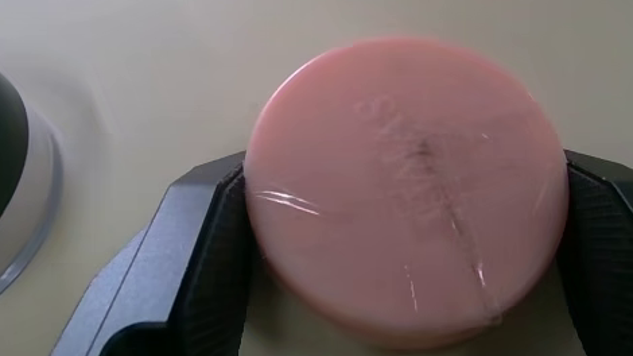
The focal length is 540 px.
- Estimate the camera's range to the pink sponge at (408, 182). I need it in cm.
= 8.6
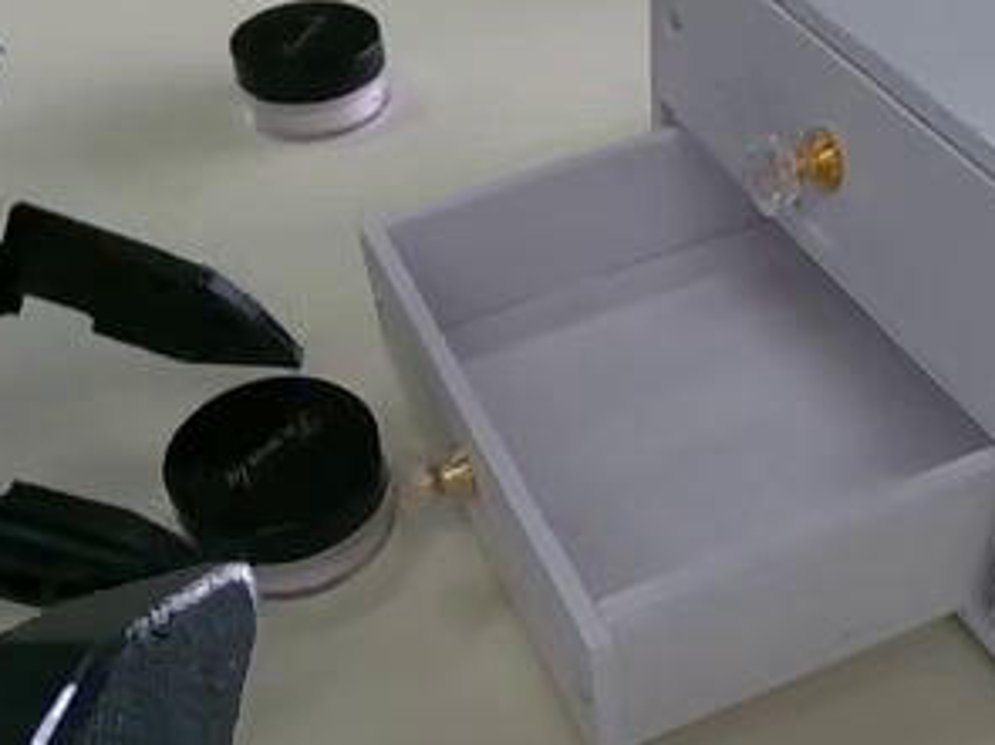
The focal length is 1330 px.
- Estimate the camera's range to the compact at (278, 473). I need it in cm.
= 31.9
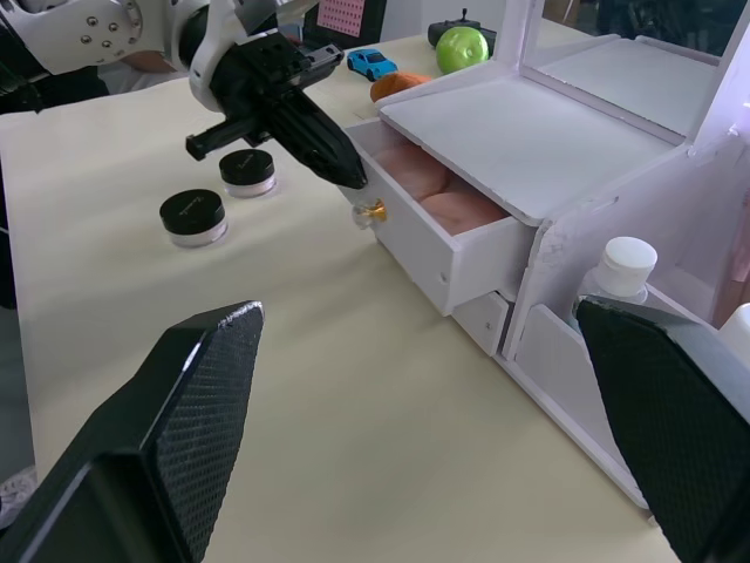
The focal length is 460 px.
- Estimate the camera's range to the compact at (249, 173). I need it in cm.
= 44.3
